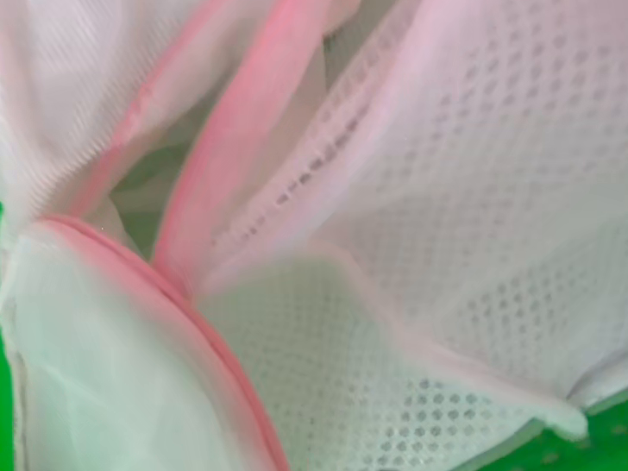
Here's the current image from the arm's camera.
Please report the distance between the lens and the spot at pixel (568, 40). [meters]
Close to 0.129 meters.
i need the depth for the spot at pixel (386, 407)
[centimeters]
I'd estimate 17.9 centimeters.
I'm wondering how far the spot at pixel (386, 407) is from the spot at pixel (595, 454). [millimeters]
Roughly 80 millimeters.
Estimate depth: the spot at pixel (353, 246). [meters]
Close to 0.140 meters.
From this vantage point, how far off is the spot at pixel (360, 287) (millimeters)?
That's 151 millimeters.
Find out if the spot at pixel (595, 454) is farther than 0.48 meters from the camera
no
